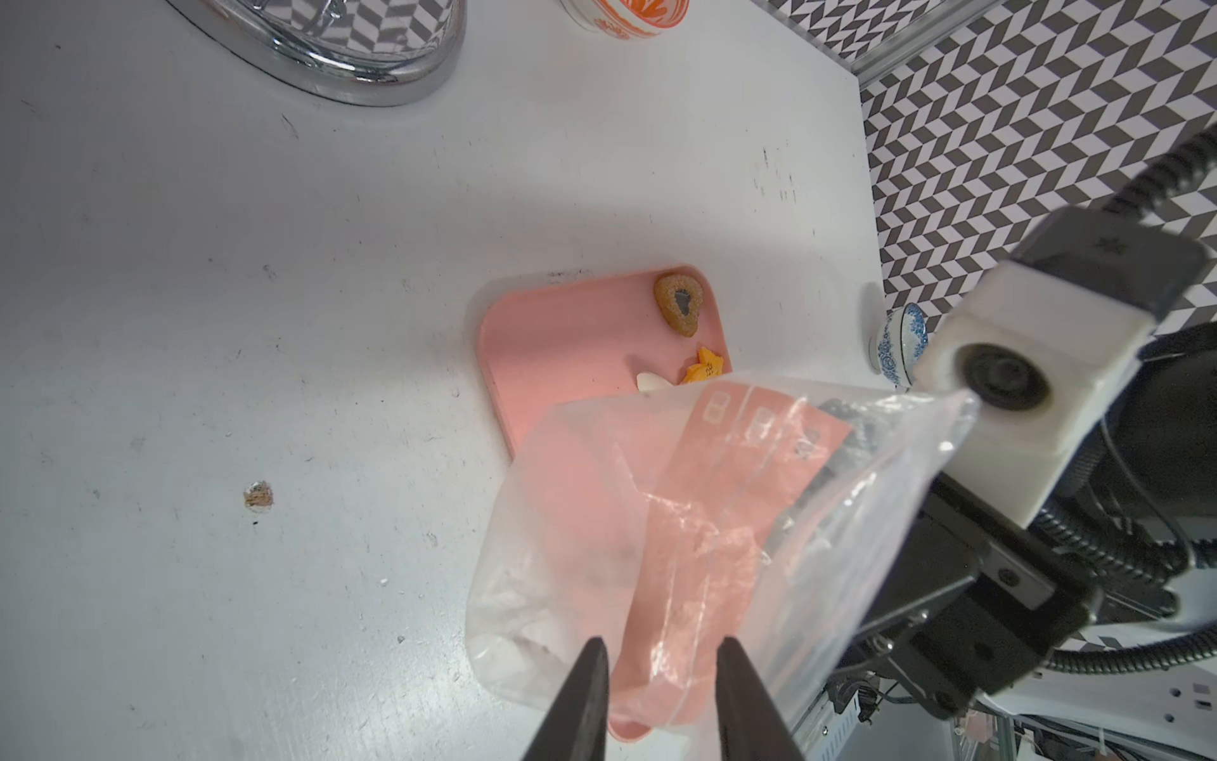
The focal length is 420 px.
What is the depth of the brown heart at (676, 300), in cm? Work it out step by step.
True size ≈ 4.8 cm
Opposite edges: (671, 327), (682, 273)
Size in the image = √((682 - 671)² + (327 - 273)²) = 55 px
Depth = focal length × true size / size in the image = 420 × 4.8 / 55 = 36.7 cm
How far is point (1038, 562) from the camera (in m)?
0.13
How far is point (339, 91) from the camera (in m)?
0.23
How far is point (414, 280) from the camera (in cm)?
24.8
